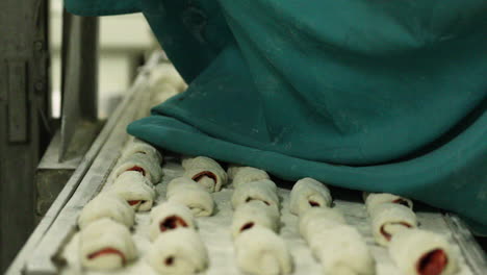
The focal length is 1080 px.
* **closer to camera (the spot at pixel (263, 20) vs the red jam filling near (107, 253)):** The red jam filling near (107, 253).
* **which farther the spot at pixel (338, 158) vs the unbaked dough roll near (105, 246):** The spot at pixel (338, 158).
* **depth reading for the spot at pixel (410, 14):** 1.3 metres.
* **spatial distance the unbaked dough roll near (105, 246) to the spot at pixel (263, 20):** 0.4 metres.
* **d(the spot at pixel (410, 14), the red jam filling near (107, 253)):** 0.5 metres.
* **estimated 3D distance, the spot at pixel (445, 45) to the spot at pixel (338, 158):** 0.2 metres.
* **the spot at pixel (445, 45) z-depth:** 1.3 metres.
